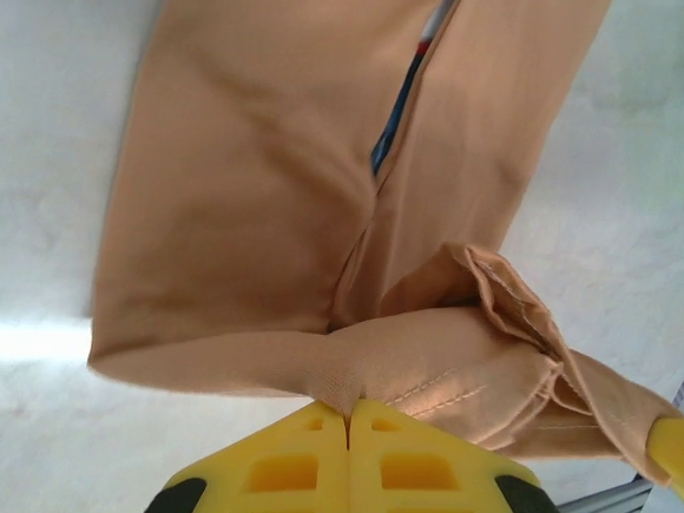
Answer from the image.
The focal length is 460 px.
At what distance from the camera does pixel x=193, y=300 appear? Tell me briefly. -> Around 19.8 centimeters.
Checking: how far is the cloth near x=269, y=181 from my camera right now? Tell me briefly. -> Estimated at 19.9 centimeters.
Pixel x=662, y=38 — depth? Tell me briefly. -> Looks like 30.8 centimeters.
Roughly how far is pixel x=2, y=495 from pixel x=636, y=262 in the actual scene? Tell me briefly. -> Estimated: 45.6 centimeters.
